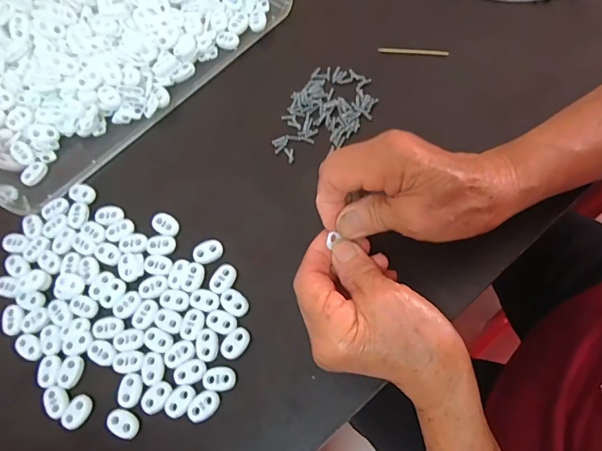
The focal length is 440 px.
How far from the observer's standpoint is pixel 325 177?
0.843ft

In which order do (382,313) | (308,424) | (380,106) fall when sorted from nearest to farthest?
(382,313)
(308,424)
(380,106)

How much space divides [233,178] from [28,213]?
6.86 inches

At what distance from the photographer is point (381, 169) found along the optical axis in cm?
23.7

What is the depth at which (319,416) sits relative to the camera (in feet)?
0.911

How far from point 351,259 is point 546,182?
12.3 centimetres

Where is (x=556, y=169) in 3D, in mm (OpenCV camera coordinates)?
(148, -32, 242)

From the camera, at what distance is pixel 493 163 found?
247 mm

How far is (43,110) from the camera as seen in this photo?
398mm

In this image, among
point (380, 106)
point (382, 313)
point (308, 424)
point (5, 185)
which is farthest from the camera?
point (5, 185)

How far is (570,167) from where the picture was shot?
244mm

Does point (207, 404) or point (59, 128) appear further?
point (59, 128)

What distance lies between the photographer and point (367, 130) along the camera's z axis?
0.352 meters

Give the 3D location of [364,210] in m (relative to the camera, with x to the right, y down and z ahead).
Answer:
(0.039, -0.009, 0.265)

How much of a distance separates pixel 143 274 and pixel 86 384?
3.37 inches

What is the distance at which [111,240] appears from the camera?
1.171 feet

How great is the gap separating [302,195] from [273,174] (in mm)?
29

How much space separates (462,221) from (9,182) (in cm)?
37.6

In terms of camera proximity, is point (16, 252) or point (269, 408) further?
point (16, 252)

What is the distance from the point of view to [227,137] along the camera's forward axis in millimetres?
372

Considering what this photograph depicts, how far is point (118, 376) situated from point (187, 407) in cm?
5.8

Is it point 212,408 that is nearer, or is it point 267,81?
point 212,408

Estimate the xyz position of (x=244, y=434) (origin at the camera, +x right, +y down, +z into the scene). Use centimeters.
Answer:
(-3.6, 13.7, 28.1)
